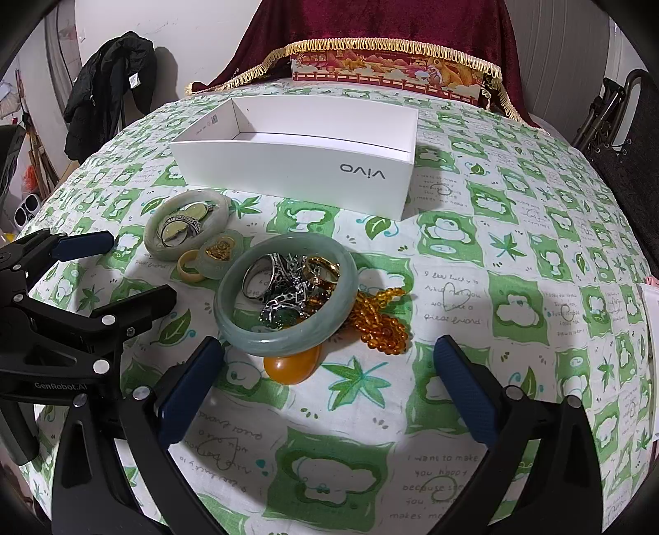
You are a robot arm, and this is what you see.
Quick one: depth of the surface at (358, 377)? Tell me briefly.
The surface at (358, 377) sits about 4.0 inches away.
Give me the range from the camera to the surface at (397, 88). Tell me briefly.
It's 15.6 inches away.
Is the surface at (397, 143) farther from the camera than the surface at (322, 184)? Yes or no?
Yes.
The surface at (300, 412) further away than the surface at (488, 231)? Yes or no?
No.
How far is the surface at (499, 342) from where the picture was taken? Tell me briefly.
I'd estimate 4.2 inches.
